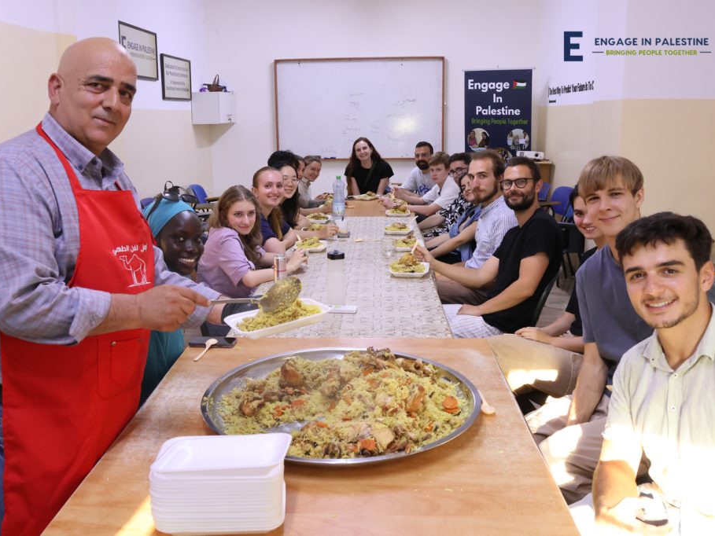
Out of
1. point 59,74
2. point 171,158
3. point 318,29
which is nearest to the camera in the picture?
point 59,74

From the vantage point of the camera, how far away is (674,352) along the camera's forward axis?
1.77 m

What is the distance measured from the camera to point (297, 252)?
11.9ft

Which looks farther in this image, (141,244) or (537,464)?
(141,244)

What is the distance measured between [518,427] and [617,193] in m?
1.40

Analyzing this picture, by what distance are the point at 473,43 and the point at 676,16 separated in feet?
13.8

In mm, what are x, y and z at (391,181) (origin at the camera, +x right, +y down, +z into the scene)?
(486, -1240, 9547)

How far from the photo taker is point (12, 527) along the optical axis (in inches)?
58.8

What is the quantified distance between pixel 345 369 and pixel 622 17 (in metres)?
4.90

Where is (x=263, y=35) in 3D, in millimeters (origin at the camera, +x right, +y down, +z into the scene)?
(-1327, -3265, 9286)

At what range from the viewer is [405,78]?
9277mm

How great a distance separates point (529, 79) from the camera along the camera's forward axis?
8.72m

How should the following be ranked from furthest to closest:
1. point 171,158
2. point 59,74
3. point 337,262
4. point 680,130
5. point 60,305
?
point 171,158
point 680,130
point 337,262
point 59,74
point 60,305

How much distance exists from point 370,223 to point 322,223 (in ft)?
1.35

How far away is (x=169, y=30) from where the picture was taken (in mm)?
7866

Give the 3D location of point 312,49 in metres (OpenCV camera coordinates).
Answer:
(-0.63, -3.06, 9.29)

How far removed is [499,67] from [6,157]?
8.58 metres

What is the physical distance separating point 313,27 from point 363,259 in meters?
6.24

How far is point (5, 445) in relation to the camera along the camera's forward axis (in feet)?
4.92

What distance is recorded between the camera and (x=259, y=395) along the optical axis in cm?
168

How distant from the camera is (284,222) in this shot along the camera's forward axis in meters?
5.14

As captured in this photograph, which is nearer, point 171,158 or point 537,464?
point 537,464

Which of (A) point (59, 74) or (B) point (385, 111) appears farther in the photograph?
(B) point (385, 111)
